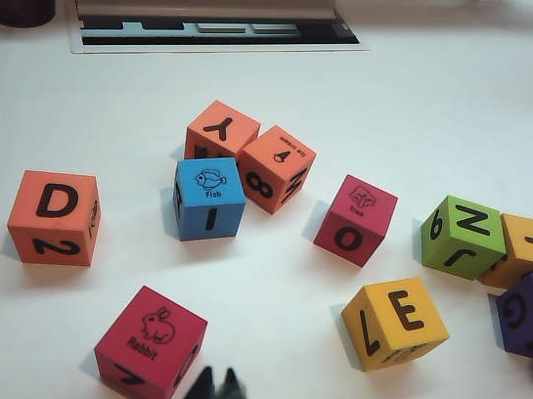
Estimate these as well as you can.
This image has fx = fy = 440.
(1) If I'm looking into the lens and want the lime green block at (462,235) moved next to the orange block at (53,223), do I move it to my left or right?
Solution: right
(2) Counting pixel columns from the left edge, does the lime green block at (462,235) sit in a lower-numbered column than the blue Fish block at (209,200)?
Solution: no
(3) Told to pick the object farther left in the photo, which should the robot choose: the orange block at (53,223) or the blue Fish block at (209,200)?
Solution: the orange block
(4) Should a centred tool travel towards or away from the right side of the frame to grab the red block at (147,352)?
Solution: away from
